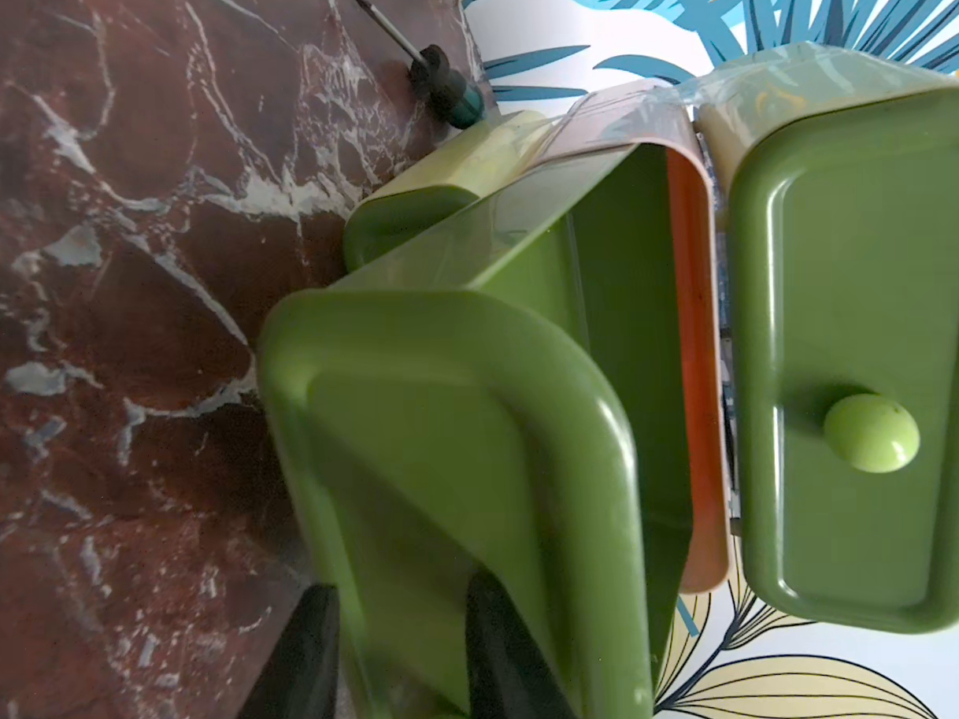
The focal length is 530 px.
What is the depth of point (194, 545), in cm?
15.9
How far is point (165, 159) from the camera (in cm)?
16.1
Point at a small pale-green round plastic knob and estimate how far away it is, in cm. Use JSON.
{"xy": [872, 437], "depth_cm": 16.2}
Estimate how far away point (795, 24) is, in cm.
47.0
